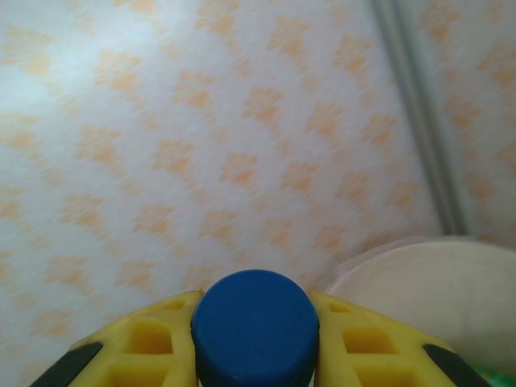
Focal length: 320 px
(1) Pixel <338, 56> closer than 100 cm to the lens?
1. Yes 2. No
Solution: 1
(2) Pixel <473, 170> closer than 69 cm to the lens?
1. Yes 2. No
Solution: 1
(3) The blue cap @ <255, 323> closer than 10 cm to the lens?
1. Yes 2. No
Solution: 1
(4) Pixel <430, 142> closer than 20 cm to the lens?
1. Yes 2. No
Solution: 2
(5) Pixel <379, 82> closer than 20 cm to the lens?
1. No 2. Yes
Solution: 1
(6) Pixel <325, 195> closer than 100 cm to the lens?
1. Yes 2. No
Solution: 1
